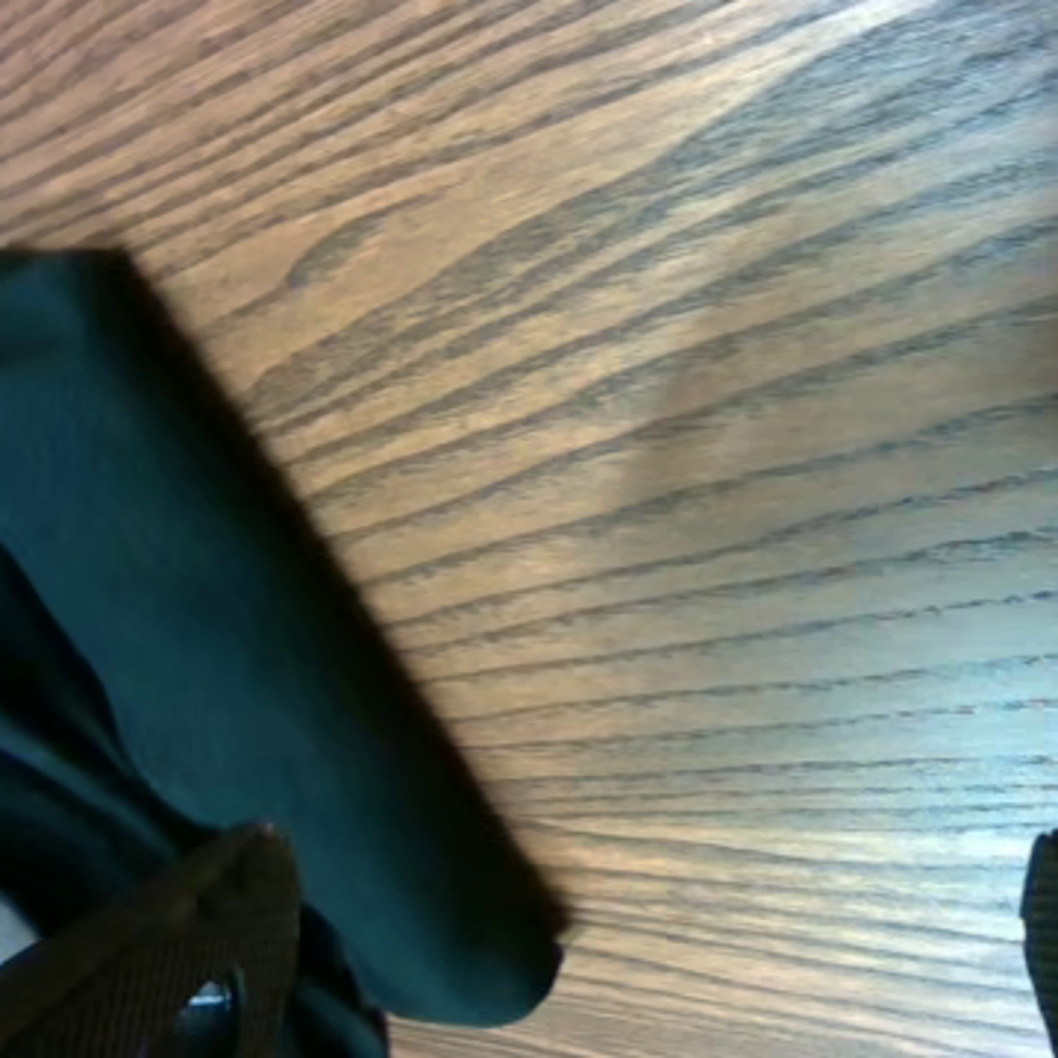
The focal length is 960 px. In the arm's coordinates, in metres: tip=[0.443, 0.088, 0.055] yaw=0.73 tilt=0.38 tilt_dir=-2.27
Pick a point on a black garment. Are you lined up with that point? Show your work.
Black garment: at (63, 674)
Where the gripper would land: (809, 579)
Offset right in the image ~ -0.138 m
Offset up in the image ~ -0.037 m
Image right, in the arm's axes = (cos(yaw), sin(yaw)) = (cos(0.73), sin(0.73)) = (0.745, 0.667)
Image up, in the arm's axes = (-sin(yaw), cos(yaw)) = (-0.667, 0.745)
Move = offset right * image right + offset up * image up = -0.138 * (0.745, 0.667) + (-0.037) * (-0.667, 0.745) = (-0.078, -0.120) m
Goal = tip + move = (0.443, 0.088) + (-0.078, -0.120) = (0.365, -0.032) m
Length of the move = sqrt((-0.078)**2 + (-0.120)**2) = 0.143 m
Lined up (within 0.02 m)? 0.143 >= 0.02, so no
